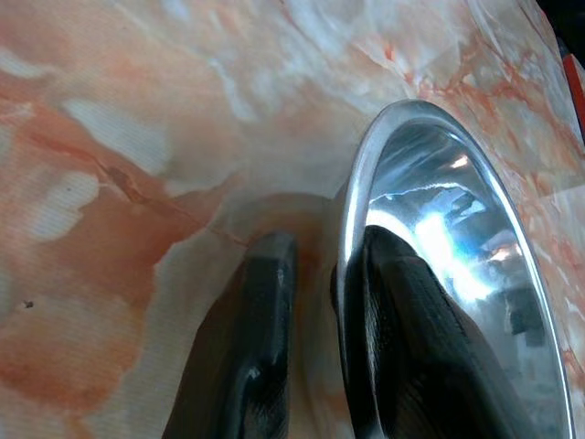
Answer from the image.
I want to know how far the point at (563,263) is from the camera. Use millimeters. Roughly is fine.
337 millimetres
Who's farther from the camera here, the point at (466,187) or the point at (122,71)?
the point at (466,187)
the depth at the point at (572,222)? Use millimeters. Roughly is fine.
396 millimetres
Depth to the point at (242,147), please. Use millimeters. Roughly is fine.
148 millimetres
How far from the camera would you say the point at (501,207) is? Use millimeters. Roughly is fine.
185 millimetres
